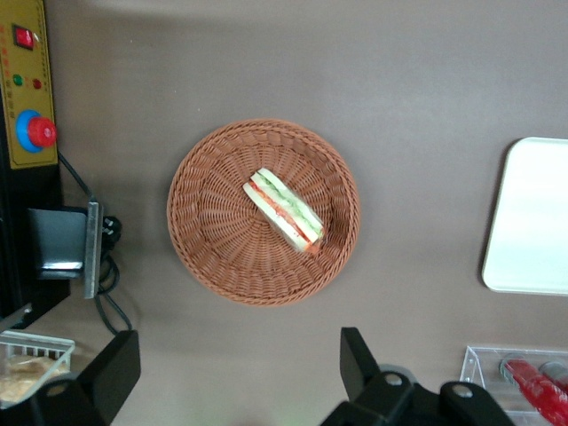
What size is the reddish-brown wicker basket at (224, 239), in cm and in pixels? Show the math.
Real size ≈ 28.9 cm
Opposite edges: (168, 212), (358, 212)
Size in the image = 358 - 168 = 190 px
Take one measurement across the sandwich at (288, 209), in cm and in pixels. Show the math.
Real size ≈ 5.4 cm
Opposite edges: (273, 225), (300, 198)
Size in the image = sqrt((300 - 273)^2 + (225 - 198)^2) = 38 px
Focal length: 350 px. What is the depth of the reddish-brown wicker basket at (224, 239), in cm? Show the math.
Distance from the camera = focal length * real size / size in the image = 350 * 28.9 / 190 = 53.2 cm
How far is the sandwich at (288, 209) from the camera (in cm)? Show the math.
Distance from the camera = focal length * real size / size in the image = 350 * 5.4 / 38 = 49.7 cm
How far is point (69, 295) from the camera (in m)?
0.61
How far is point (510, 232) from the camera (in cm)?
59.0
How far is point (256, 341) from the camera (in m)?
0.64
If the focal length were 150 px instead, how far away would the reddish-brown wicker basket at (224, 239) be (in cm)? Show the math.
Distance from the camera = focal length * real size / size in the image = 150 * 28.9 / 190 = 22.8 cm
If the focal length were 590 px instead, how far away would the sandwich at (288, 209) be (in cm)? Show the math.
Distance from the camera = focal length * real size / size in the image = 590 * 5.4 / 38 = 83.8 cm
